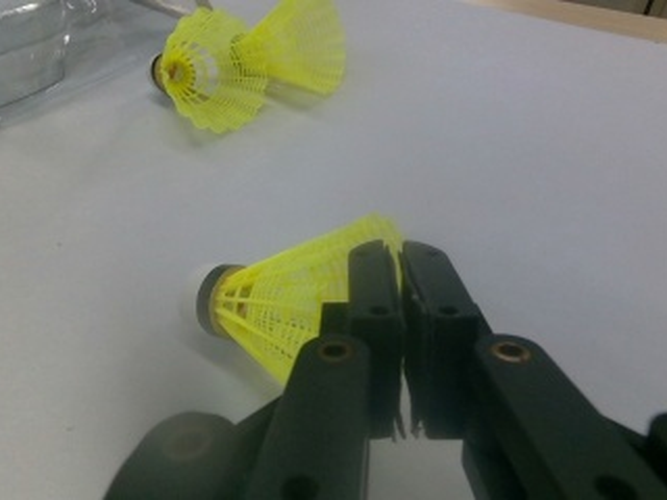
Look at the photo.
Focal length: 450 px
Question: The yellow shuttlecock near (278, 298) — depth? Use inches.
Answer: 5.4 inches

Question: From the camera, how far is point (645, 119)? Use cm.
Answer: 24.5 centimeters

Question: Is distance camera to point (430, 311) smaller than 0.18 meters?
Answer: yes

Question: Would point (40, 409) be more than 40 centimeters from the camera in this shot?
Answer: no

